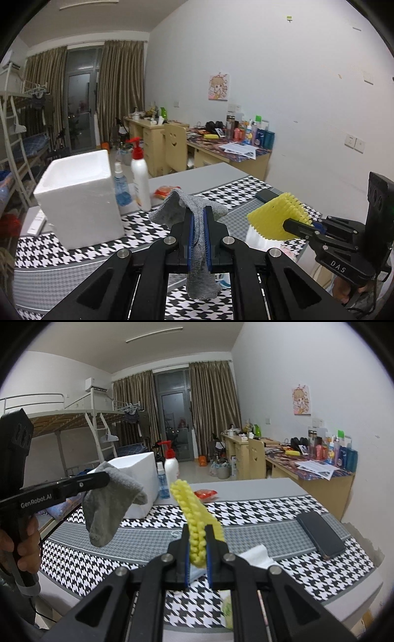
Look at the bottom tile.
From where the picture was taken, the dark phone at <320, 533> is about 0.25 m away.
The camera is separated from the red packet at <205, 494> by 0.47 m.
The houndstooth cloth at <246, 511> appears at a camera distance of 0.40 m.
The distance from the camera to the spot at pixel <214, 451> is 3.40 m.
